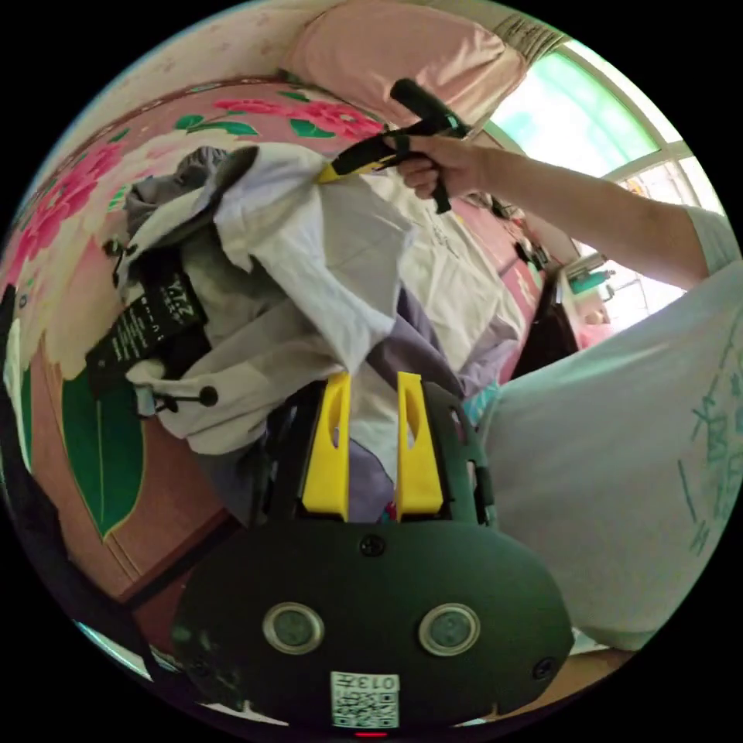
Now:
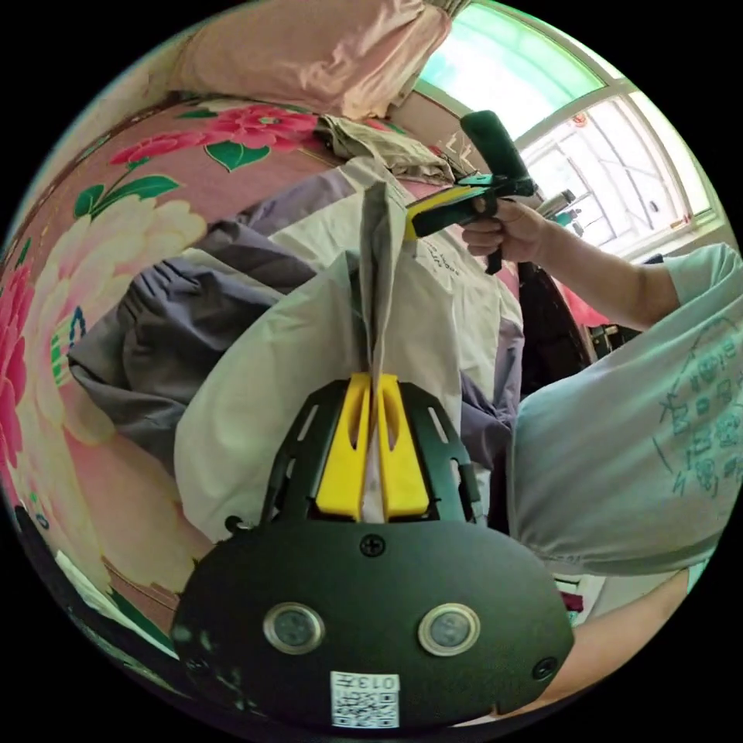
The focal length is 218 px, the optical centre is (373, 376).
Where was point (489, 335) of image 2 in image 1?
[475, 317]
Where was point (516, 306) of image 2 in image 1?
[519, 318]
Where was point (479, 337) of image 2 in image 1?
[462, 313]
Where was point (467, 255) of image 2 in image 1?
[476, 252]
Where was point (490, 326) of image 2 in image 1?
[478, 311]
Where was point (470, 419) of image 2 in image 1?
[408, 334]
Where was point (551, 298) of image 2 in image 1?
[564, 339]
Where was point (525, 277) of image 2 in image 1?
[542, 313]
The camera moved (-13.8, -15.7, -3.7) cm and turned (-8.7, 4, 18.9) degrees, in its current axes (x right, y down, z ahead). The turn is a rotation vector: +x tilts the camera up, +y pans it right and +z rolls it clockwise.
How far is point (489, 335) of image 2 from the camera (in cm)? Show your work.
In image 1: (475, 317)
Lens distortion: too large to triangulate
Depth by eye ≈ 45.4 cm
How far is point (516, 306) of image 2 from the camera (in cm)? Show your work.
In image 1: (519, 318)
Lens distortion: too large to triangulate
Depth by eye ≈ 57.1 cm
